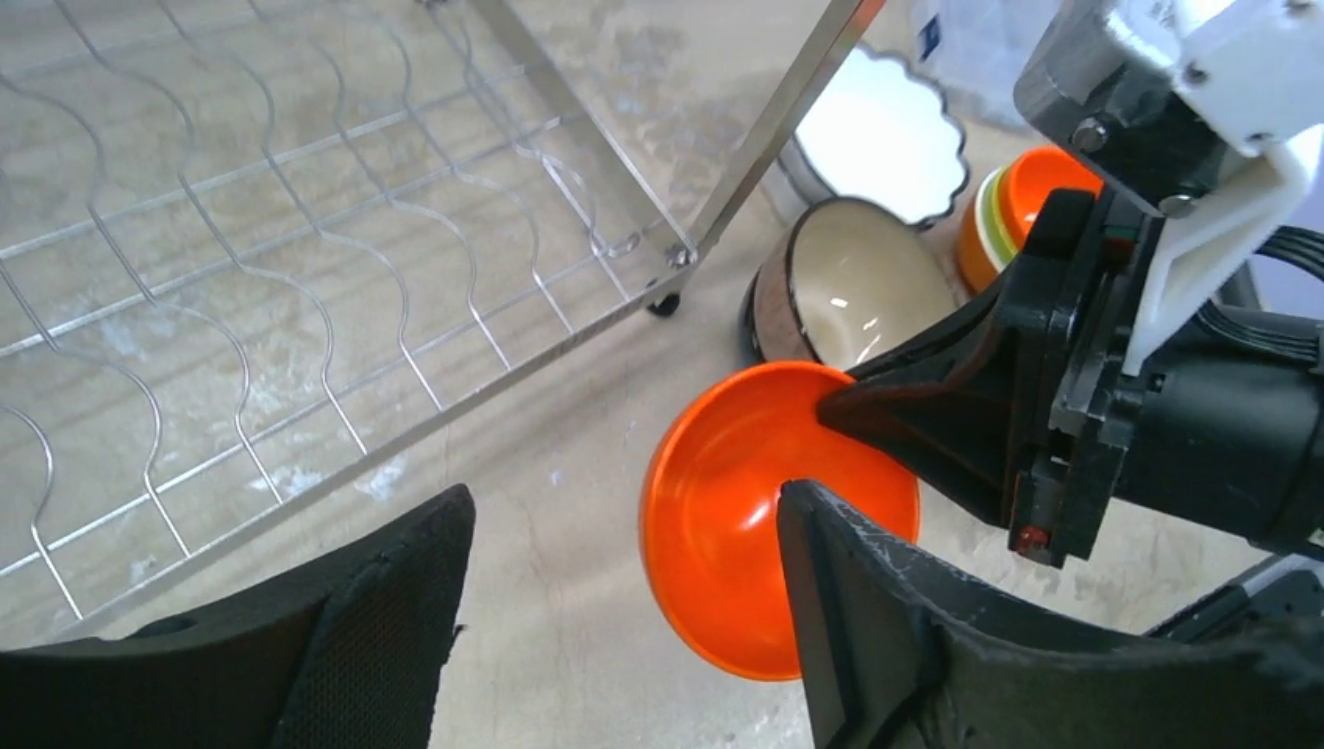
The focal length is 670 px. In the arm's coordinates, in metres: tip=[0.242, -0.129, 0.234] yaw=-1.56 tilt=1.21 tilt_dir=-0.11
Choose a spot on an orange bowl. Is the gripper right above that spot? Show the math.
Orange bowl: pixel (747, 440)
Spot straight below the gripper: (525, 575)
Error right in the picture ≈ 0.069 m
Error up in the picture ≈ 0.043 m
Picture right, in the arm's axes = (cos(yaw), sin(yaw)) = (cos(-1.56), sin(-1.56)) = (0.011, -1.000)
Picture up, in the arm's axes = (-sin(yaw), cos(yaw)) = (1.000, 0.011)
Move = error right × picture right + error up × picture up = 0.069 × (0.011, -1.000) + 0.043 × (1.000, 0.011) = (0.044, -0.069) m
Target = tip + move = (0.242, -0.129) + (0.044, -0.069) = (0.286, -0.198) m
Length of the move = √(0.044² + (-0.069)²) = 0.082 m
Lined up (within 0.02 m)? 0.082 ≥ 0.02, so no
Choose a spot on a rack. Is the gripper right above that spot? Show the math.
Rack: pixel (333, 219)
Spot straight below the gripper: (525, 575)
Error right in the picture ≈ -0.123 m
Error up in the picture ≈ 0.190 m
Picture right, in the arm's axes = (cos(yaw), sin(yaw)) = (cos(-1.56), sin(-1.56)) = (0.011, -1.000)
Picture up, in the arm's axes = (-sin(yaw), cos(yaw)) = (1.000, 0.011)
Move = error right × picture right + error up × picture up = -0.123 × (0.011, -1.000) + 0.190 × (1.000, 0.011) = (0.189, 0.125) m
Target = tip + move = (0.242, -0.129) + (0.189, 0.125) = (0.431, -0.004) m
Length of the move = √(0.189² + 0.125²) = 0.227 m
Lined up (within 0.02 m)? 0.227 ≥ 0.02, so no
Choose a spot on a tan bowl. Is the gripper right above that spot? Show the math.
Tan bowl: pixel (853, 289)
Spot straight below the gripper: (525, 575)
Error right in the picture ≈ 0.173 m
Error up in the picture ≈ 0.163 m
Picture right, in the arm's axes = (cos(yaw), sin(yaw)) = (cos(-1.56), sin(-1.56)) = (0.011, -1.000)
Picture up, in the arm's axes = (-sin(yaw), cos(yaw)) = (1.000, 0.011)
Move = error right × picture right + error up × picture up = 0.173 × (0.011, -1.000) + 0.163 × (1.000, 0.011) = (0.165, -0.171) m
Target = tip + move = (0.242, -0.129) + (0.165, -0.171) = (0.407, -0.300) m
Length of the move = √(0.165² + (-0.171)²) = 0.238 m
Lined up (within 0.02 m)? 0.238 ≥ 0.02, so no
